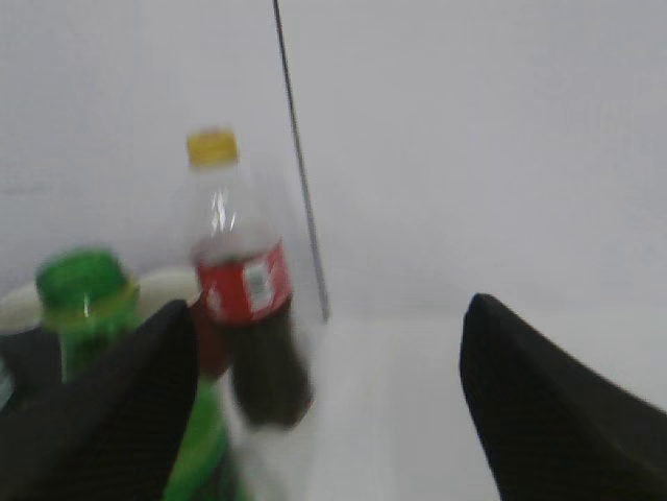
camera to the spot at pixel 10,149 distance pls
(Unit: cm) 42.4
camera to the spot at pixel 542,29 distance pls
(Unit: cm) 31.6
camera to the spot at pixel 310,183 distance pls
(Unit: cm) 39.4
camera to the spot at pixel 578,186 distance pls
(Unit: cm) 36.1
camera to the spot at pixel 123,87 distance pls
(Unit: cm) 38.0
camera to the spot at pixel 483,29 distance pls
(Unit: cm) 32.0
